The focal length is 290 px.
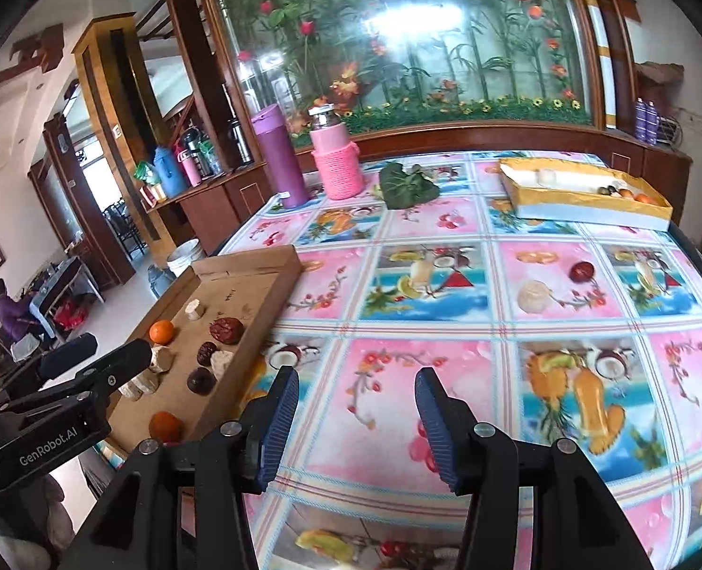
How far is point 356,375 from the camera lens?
225 millimetres

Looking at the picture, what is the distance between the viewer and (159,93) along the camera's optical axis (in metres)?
3.455

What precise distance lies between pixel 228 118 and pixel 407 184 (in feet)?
5.036

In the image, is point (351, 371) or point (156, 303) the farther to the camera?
point (156, 303)

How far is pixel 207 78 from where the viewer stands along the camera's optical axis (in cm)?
121.9

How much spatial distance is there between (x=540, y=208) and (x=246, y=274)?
1.378ft

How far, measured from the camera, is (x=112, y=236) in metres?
2.727

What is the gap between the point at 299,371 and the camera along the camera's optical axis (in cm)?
24.2

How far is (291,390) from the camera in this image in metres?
0.105

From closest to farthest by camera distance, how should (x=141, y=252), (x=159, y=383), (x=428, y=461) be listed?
(x=428, y=461) < (x=159, y=383) < (x=141, y=252)

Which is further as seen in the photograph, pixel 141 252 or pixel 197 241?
pixel 141 252

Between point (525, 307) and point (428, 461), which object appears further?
point (525, 307)

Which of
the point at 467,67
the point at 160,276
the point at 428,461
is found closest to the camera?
the point at 428,461

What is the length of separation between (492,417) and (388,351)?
10.3 cm

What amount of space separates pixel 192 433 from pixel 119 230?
4607mm

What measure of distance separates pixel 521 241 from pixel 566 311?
0.394 ft

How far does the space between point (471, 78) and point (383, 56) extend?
0.413 meters

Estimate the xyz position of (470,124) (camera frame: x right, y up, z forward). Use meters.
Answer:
(0.525, 0.721, 1.066)

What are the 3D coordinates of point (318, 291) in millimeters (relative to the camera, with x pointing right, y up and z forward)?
(-38, -7, 331)

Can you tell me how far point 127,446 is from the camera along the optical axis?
20.2cm

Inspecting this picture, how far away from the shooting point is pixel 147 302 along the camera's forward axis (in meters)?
2.197

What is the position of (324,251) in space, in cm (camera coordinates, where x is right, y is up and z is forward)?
(-3.7, 4.7, 39.7)

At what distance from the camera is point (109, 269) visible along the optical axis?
2.743 metres
